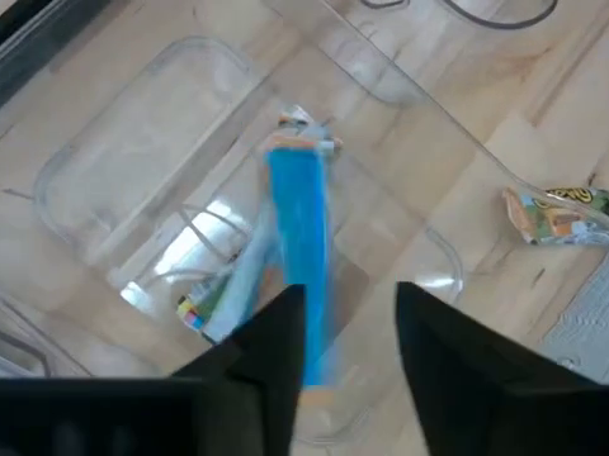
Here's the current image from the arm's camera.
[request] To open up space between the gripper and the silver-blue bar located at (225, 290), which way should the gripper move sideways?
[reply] Right.
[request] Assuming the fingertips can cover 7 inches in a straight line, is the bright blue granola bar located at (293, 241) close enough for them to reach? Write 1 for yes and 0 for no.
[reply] 1
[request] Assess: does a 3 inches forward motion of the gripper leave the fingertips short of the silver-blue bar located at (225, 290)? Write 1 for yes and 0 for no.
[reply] 1
